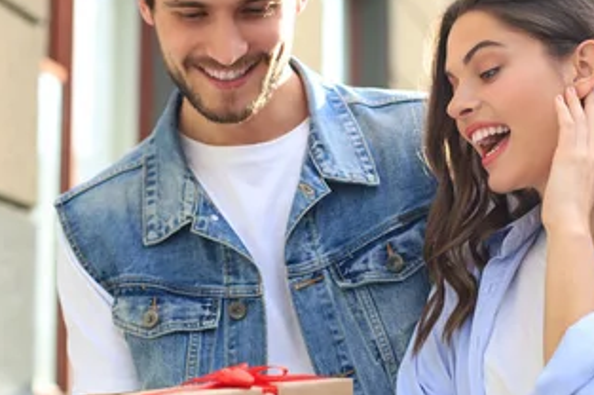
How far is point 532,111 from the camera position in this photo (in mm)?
2737

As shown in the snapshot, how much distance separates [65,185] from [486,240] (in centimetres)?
293

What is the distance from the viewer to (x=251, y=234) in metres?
3.23

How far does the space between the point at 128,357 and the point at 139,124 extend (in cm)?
334

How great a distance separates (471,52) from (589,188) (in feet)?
1.20

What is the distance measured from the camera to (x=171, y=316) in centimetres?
316

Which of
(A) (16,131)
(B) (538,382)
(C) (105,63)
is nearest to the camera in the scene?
(B) (538,382)

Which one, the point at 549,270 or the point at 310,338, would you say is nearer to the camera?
the point at 549,270

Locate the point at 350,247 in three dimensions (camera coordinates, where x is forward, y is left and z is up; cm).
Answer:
(322, -11, -10)

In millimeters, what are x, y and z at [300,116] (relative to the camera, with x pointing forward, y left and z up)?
(3406, -8, 172)

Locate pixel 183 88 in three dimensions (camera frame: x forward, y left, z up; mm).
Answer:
(3152, 224, 215)

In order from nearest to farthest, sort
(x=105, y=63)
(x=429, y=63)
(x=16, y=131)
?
(x=429, y=63) → (x=16, y=131) → (x=105, y=63)

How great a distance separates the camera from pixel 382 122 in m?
3.43

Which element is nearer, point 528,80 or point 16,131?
point 528,80

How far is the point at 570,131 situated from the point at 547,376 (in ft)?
1.53

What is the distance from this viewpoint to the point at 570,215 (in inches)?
100

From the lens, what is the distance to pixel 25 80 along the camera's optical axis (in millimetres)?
4930

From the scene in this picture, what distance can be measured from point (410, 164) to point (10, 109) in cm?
183

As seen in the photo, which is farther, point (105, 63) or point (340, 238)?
point (105, 63)

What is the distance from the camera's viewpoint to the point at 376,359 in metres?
3.17

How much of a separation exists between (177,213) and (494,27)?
30.5 inches

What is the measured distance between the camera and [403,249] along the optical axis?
3.23 meters

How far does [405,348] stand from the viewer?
3172 millimetres
